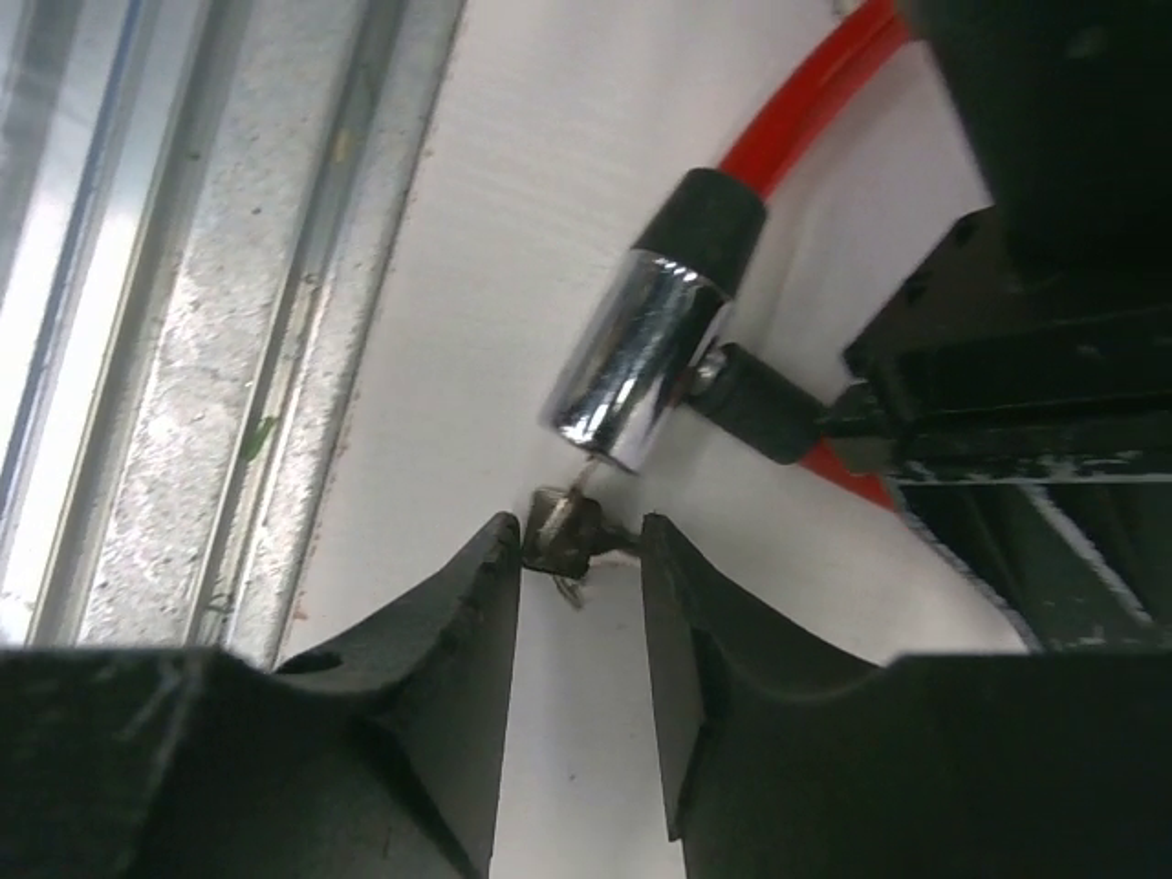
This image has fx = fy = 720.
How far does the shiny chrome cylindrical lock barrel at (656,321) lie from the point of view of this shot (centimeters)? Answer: Approx. 14.0cm.
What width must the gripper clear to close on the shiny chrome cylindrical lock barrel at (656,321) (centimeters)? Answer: Approx. 2.3cm.
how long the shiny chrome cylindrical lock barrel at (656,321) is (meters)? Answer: Approx. 0.062m.
